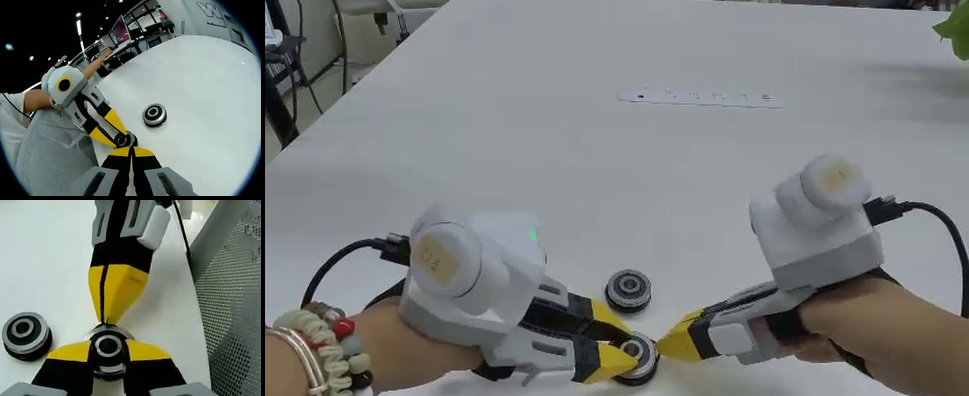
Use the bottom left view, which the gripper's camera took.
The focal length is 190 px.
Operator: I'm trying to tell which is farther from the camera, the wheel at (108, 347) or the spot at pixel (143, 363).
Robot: the wheel at (108, 347)
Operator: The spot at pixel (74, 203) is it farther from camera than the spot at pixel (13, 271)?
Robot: yep
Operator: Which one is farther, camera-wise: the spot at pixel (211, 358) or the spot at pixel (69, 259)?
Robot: the spot at pixel (69, 259)
